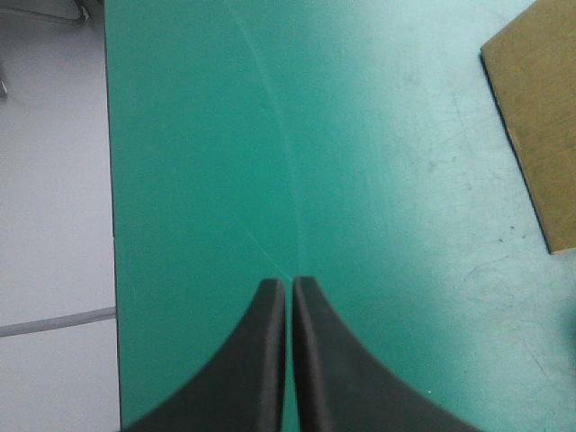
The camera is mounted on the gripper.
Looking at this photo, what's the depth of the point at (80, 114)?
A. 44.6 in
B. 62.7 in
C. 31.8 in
B
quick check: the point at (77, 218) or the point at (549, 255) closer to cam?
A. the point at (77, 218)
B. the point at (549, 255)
B
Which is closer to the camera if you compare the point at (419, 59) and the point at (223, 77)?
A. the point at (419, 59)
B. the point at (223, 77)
A
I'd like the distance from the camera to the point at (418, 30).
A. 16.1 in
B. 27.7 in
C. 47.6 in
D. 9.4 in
A
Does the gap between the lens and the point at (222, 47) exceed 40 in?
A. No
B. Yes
A
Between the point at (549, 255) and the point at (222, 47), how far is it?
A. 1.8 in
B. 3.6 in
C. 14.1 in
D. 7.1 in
C
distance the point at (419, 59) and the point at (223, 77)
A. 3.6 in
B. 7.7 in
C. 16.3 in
B
